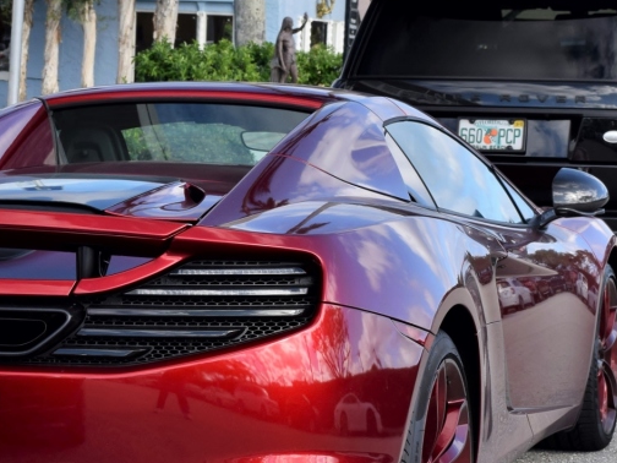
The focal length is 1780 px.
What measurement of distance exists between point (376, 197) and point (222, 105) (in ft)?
2.54

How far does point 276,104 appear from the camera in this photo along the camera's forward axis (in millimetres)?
5088

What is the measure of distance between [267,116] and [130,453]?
65.9 inches

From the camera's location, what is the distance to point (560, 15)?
874cm

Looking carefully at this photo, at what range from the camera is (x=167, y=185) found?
4.39 m

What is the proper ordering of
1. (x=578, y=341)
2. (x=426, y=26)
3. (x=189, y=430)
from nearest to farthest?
1. (x=189, y=430)
2. (x=578, y=341)
3. (x=426, y=26)

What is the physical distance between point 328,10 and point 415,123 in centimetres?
3355

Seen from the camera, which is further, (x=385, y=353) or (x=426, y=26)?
(x=426, y=26)

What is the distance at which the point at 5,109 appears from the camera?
544cm

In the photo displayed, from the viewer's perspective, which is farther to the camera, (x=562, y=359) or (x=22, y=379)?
(x=562, y=359)

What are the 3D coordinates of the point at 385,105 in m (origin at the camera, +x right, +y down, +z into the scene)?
(0.22, -0.37, 5.23)

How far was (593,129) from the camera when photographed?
8455 millimetres

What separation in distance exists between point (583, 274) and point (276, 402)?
8.46ft

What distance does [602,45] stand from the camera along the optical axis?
8.66 meters

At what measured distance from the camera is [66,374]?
11.9 ft

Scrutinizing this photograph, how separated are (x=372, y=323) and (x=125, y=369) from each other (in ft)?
1.83

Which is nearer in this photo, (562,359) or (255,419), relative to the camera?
(255,419)

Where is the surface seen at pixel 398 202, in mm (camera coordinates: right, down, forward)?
(235, -75, 4646)

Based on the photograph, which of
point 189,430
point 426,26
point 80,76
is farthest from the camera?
point 80,76

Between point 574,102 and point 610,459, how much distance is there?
2.37m

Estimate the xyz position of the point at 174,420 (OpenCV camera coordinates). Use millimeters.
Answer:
(-273, 385, 3613)

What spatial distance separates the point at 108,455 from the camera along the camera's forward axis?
3630 mm

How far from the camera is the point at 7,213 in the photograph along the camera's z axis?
383 centimetres
